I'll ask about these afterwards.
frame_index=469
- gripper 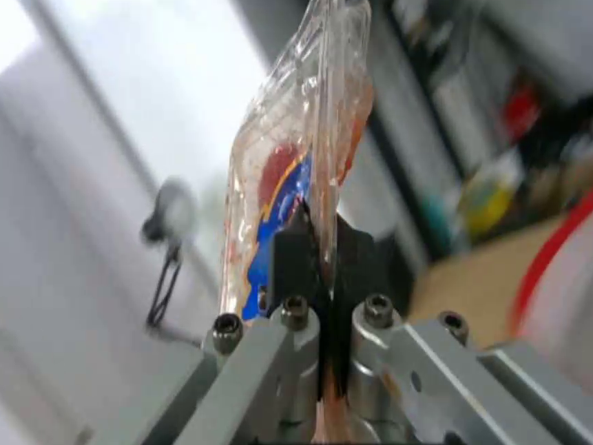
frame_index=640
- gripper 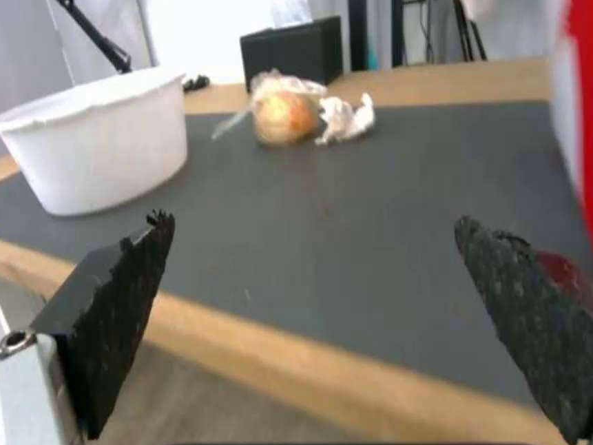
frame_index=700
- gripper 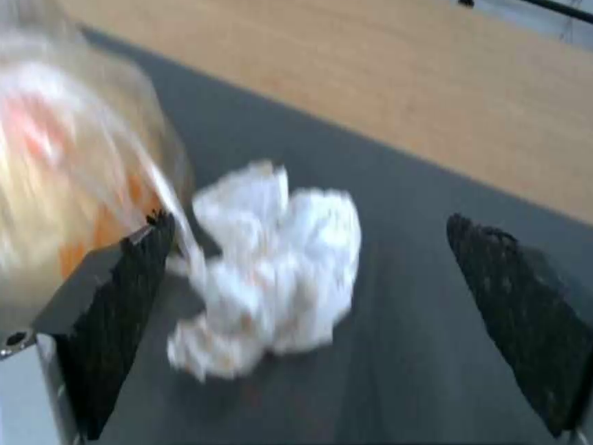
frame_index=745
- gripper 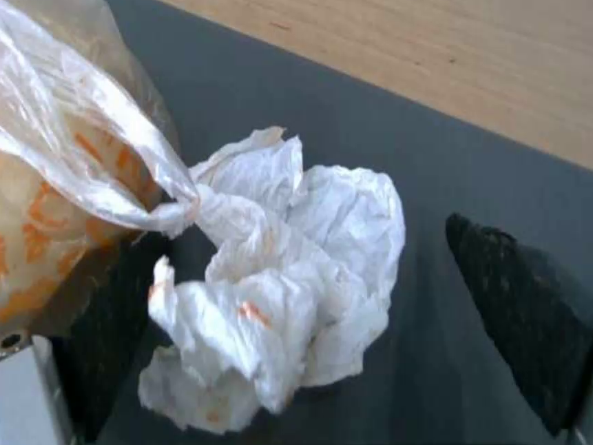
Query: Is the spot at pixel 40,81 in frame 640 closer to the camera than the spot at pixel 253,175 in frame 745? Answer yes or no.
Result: No
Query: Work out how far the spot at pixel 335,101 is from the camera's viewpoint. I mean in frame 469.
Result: 0.129 m
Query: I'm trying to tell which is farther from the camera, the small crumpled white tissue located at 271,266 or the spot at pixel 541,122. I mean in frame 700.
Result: The spot at pixel 541,122
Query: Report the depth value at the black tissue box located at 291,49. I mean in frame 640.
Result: 0.717 m
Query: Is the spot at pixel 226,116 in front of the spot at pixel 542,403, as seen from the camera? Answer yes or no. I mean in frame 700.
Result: No
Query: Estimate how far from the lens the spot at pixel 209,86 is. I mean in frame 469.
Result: 0.808 m
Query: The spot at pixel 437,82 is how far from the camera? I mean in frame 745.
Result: 0.177 m
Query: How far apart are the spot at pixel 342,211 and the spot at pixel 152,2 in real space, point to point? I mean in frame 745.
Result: 0.128 m
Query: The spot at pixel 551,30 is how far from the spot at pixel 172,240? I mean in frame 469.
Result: 2.708 m
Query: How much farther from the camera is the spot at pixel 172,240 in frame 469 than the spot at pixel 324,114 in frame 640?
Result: 0.357 m
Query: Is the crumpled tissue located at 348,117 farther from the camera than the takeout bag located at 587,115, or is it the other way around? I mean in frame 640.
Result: The crumpled tissue
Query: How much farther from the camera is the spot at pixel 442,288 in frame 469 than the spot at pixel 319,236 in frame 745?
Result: 0.578 m
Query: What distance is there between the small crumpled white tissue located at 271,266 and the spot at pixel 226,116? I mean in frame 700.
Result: 0.118 m
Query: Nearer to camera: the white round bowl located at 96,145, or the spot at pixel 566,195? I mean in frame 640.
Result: The spot at pixel 566,195
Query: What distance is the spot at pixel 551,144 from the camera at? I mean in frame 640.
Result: 0.348 m
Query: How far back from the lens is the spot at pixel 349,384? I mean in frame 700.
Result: 0.142 m
